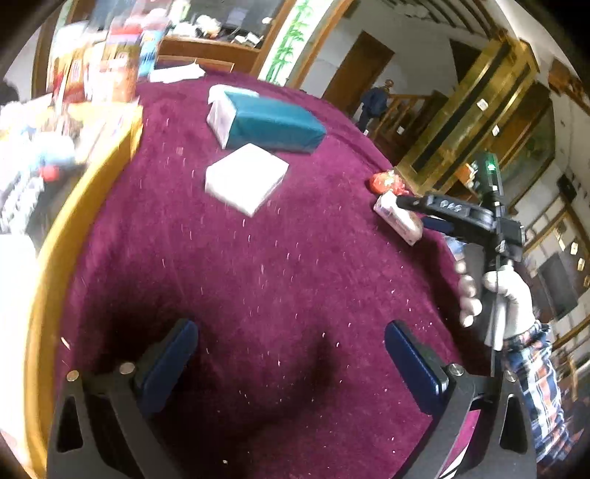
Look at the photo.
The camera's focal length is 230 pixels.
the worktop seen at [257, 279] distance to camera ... 162 mm
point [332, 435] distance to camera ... 110 mm
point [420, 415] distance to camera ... 138 mm
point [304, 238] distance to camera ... 208 mm
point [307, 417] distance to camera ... 114 mm
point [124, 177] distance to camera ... 158 mm
